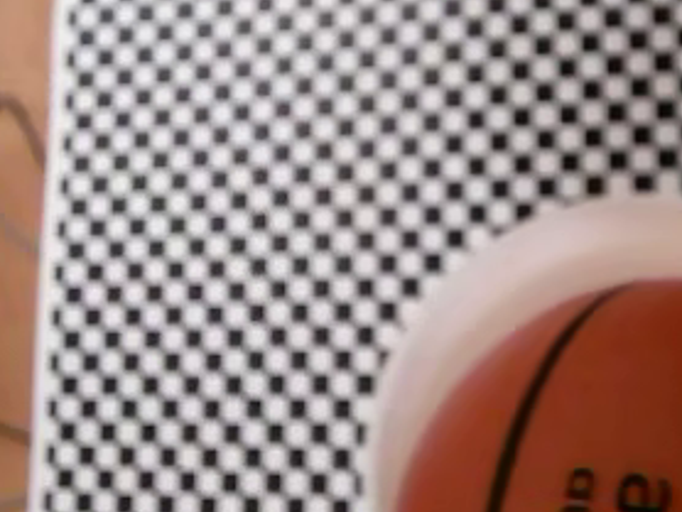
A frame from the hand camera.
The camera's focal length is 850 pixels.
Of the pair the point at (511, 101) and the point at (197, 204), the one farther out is the point at (197, 204).
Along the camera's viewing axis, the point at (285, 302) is 24.8 cm out.
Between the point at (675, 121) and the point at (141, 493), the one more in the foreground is the point at (675, 121).
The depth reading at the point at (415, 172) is 23.4 cm.
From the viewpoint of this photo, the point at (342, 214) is 24.2 cm away.
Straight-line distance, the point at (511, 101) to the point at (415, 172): 3.3 cm.
